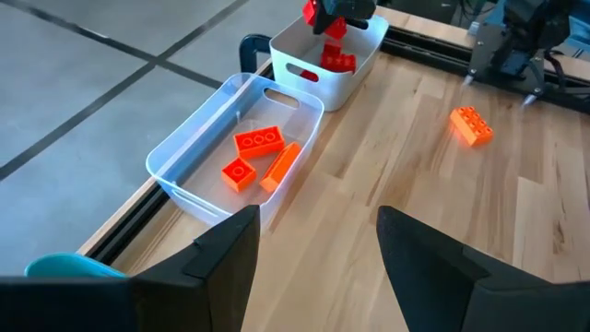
Give the lateral move that would center the gripper on the orange block at 467,121. (Unit: millimeters) Roughly is fine. Don't use digits.
=> Right: two hundred fifty-seven millimetres
How deep is the orange block at 467,121 relative to the fingertips, in the gripper's pointing direction in millimeters? Roughly is fine. Don't use digits.
=> Three hundred sixty-seven millimetres
how far away is the orange two-by-four studded brick at 259,142 from the camera in this shot
(Unit: millimeters) Roughly is fine. Don't use digits.
=> Four hundred ten millimetres
Should the jaws be shifted right to match up with the orange two-by-four studded brick at 259,142? (yes/no)
=> No
